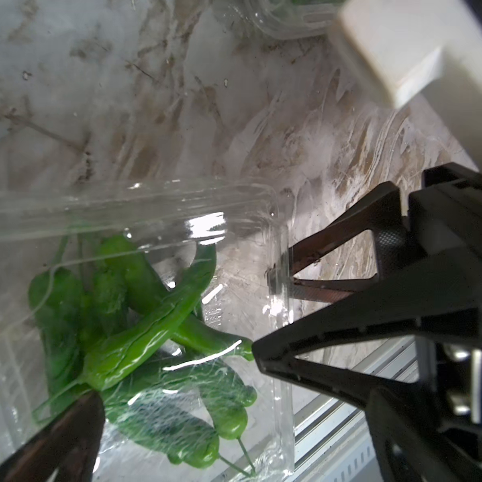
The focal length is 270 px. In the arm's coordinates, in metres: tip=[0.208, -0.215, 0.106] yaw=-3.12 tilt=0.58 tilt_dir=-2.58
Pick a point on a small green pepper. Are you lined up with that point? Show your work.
Small green pepper: pixel (207, 340)
Spot straight below the gripper: (190, 339)
Gap right in the image ≈ 0.009 m
Gap up in the image ≈ -0.002 m
Image right, in the arm's axes = (cos(yaw), sin(yaw)) = (cos(-3.12), sin(-3.12)) = (-1.000, -0.022)
Image up, in the arm's axes = (-sin(yaw), cos(yaw)) = (0.022, -1.000)
Move = gap right × image right + gap up × image up = 0.009 × (-1.000, -0.022) + (-0.002) × (0.022, -1.000) = (-0.009, 0.002) m
Goal = tip + move = (0.208, -0.215) + (-0.009, 0.002) = (0.199, -0.213) m
Distance to move = √((-0.009)² + 0.002²) = 0.009 m
Lined up (within 0.02 m)? 0.009 < 0.02, so yes
